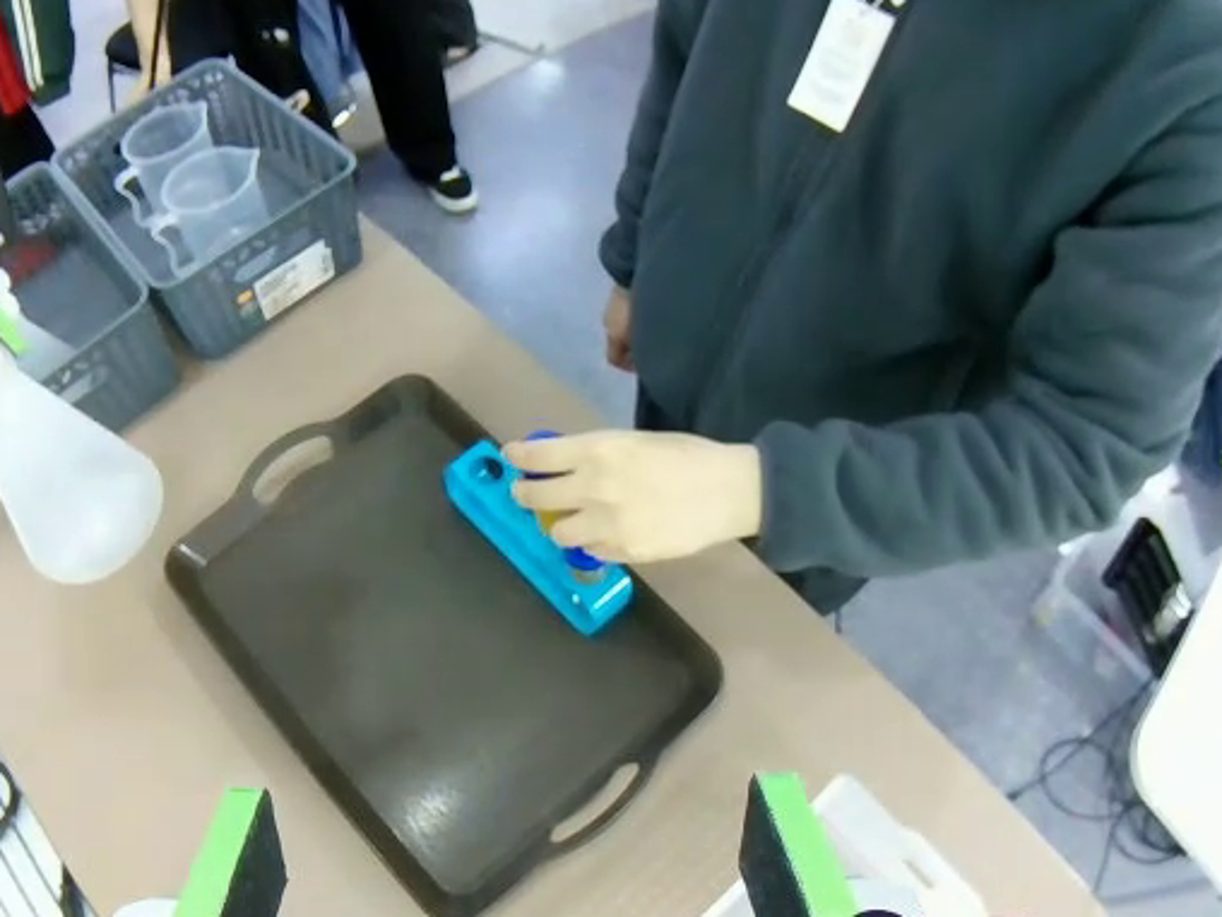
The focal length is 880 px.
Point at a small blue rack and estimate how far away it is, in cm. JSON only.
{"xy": [479, 477], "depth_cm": 69.8}
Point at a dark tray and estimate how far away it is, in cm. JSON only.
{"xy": [436, 694], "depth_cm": 66.7}
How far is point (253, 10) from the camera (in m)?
1.49
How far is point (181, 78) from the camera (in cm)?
83.7
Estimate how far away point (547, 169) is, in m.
2.19
